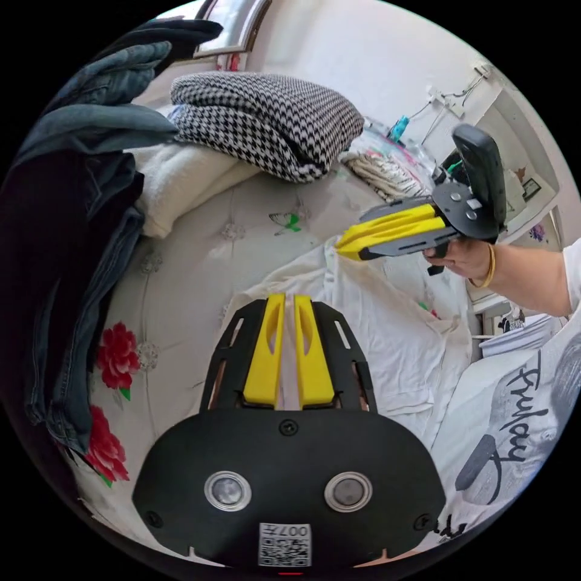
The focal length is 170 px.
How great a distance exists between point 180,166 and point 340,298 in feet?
0.820

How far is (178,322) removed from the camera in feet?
0.526

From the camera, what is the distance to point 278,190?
26.1cm

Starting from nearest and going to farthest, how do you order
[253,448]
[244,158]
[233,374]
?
[253,448] < [233,374] < [244,158]

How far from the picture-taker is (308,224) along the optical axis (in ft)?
0.808

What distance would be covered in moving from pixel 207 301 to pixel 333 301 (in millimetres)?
145

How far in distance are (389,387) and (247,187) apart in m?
0.366

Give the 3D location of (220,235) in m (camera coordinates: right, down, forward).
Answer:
(-0.094, -0.080, 0.207)

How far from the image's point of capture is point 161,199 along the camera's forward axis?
5.40 inches

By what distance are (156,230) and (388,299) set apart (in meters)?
0.307

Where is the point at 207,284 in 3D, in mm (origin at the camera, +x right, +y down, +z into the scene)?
(-96, -14, 182)

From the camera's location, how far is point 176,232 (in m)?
0.194

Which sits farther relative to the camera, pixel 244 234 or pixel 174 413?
pixel 244 234

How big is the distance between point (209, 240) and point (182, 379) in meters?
0.168

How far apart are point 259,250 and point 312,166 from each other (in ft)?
0.397

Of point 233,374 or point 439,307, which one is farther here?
point 439,307

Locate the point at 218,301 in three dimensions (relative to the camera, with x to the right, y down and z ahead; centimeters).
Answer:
(-8.1, 0.5, 17.8)

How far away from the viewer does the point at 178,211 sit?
6.38 inches

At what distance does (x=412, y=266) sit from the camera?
26.7 cm

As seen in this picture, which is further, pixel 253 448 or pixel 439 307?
pixel 439 307

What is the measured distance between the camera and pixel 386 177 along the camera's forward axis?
336 mm

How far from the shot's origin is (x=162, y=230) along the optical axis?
0.152 meters

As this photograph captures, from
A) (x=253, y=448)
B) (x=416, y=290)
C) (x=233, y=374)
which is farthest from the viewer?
(x=416, y=290)
